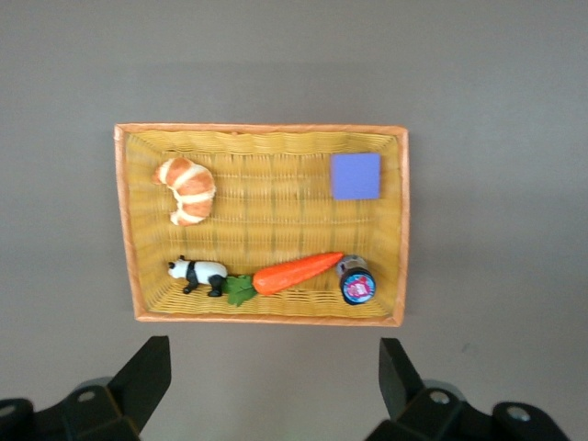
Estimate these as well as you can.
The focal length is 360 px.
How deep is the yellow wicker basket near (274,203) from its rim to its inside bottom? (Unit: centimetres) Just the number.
6

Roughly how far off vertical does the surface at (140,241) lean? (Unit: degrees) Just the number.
20

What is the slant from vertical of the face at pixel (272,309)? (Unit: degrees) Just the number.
17

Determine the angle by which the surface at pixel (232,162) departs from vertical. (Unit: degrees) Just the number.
90

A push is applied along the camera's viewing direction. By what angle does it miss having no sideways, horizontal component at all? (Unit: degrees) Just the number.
10

